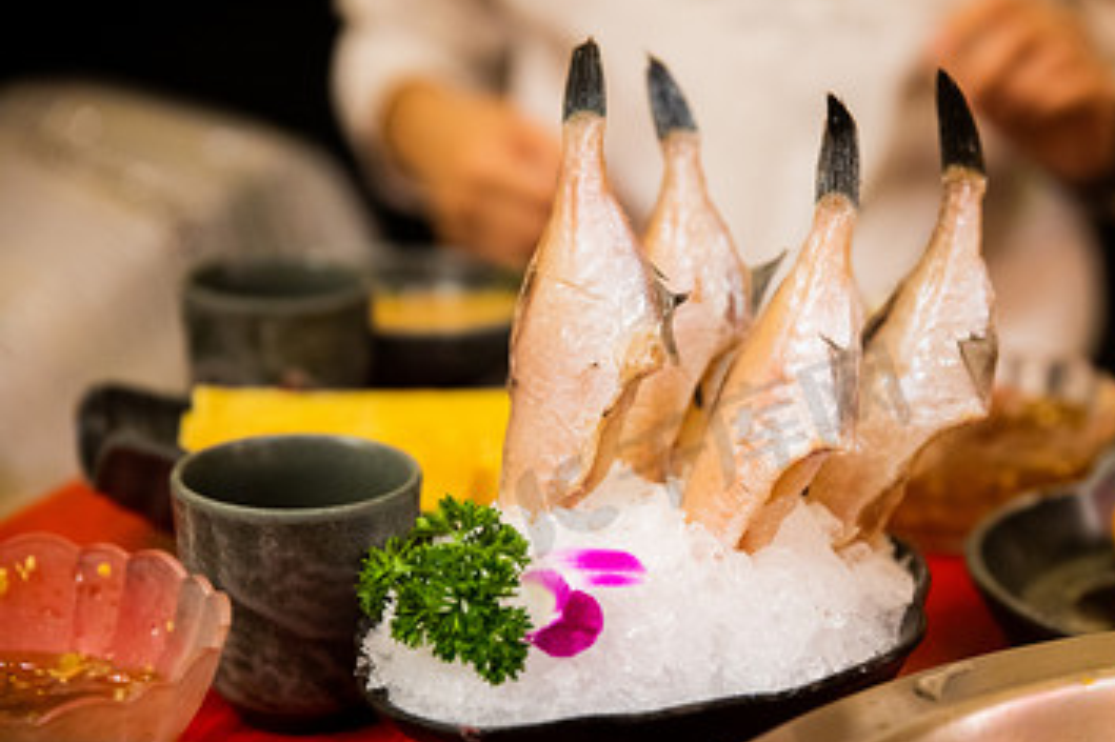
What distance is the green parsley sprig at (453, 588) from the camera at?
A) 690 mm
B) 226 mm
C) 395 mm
A
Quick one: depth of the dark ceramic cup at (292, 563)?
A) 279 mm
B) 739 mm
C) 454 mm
B
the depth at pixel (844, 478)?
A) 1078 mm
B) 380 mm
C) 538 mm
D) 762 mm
D
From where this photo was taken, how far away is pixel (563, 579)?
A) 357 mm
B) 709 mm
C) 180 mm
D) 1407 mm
B
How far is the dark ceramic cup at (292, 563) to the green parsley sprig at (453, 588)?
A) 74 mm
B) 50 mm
A
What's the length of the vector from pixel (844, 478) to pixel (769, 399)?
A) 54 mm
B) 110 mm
A
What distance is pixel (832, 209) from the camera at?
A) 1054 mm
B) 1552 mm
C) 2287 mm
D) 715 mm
D
